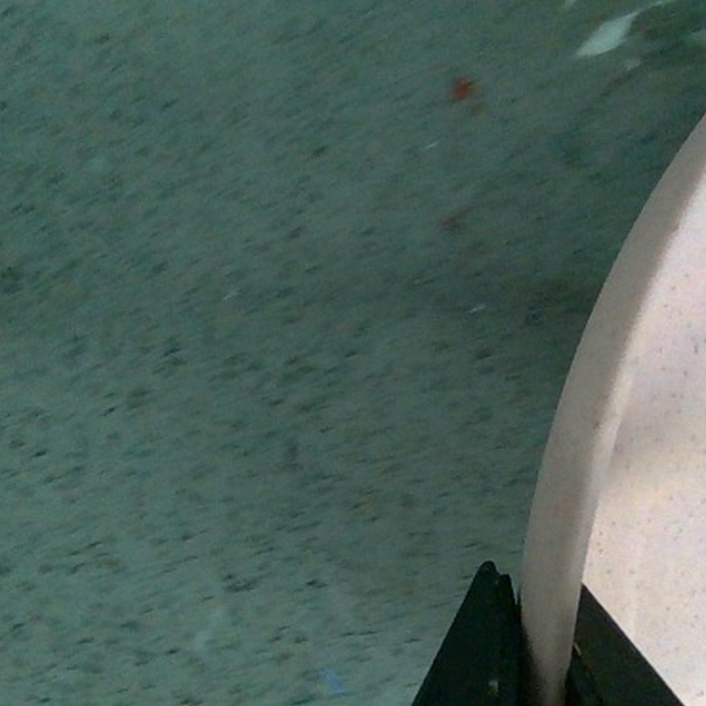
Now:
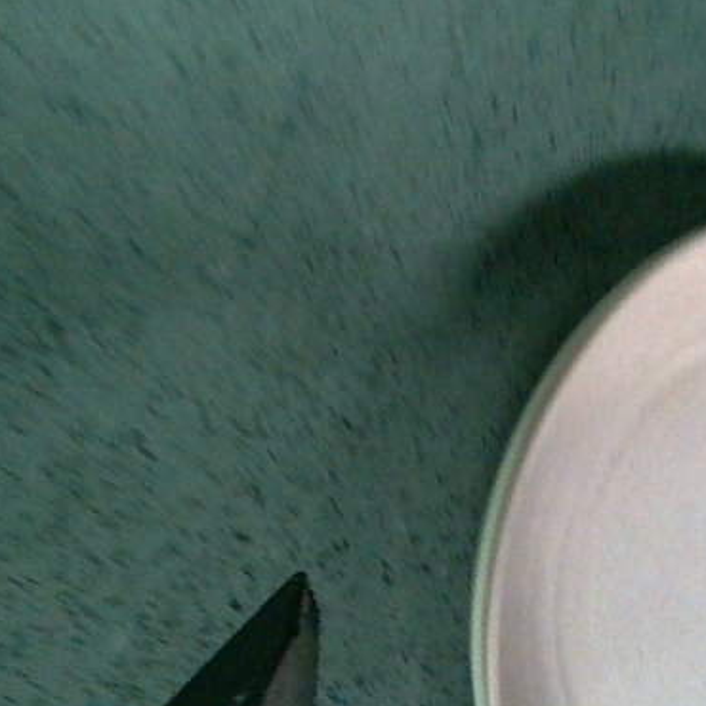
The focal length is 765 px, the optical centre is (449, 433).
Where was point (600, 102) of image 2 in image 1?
out of view
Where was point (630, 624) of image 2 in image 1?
out of view
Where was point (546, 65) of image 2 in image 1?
out of view
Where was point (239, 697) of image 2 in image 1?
on the gripper
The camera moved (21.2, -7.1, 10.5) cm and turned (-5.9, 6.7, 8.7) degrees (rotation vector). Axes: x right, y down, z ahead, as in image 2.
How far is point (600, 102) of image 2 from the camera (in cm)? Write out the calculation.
In image 1: out of view, so can't triangulate
Estimated depth ≈ 22.9 cm
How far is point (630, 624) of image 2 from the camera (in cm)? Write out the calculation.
In image 1: out of view, so can't triangulate
Estimated depth ≈ 21.3 cm
